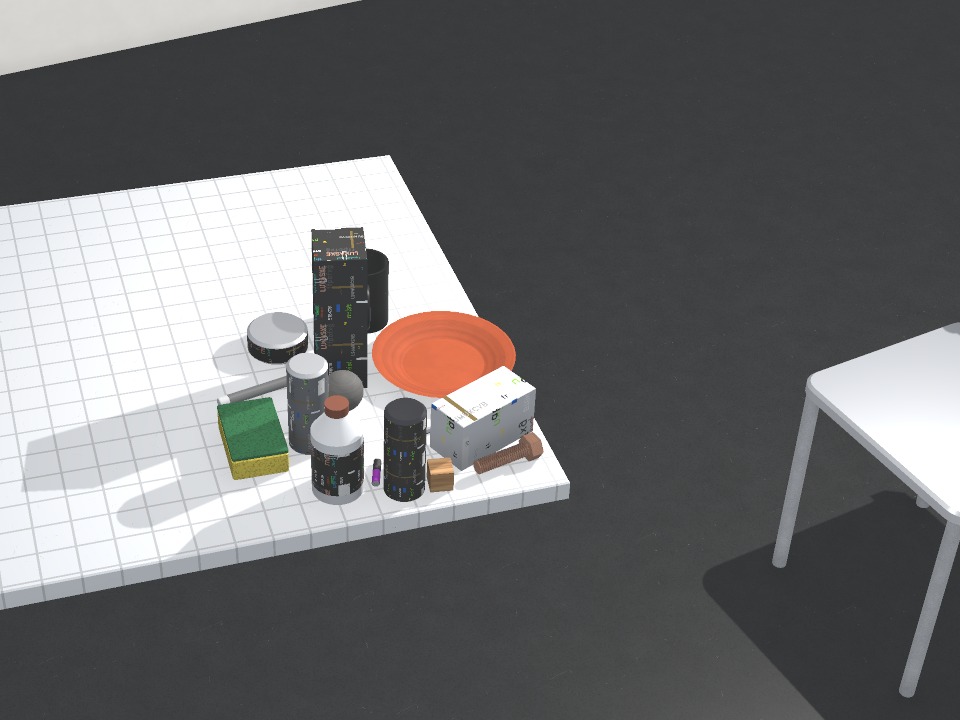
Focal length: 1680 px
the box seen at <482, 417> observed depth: 2.15 metres.
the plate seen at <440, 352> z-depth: 2.37 metres.
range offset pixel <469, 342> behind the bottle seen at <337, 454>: 0.32 metres.
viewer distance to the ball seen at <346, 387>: 2.23 metres.
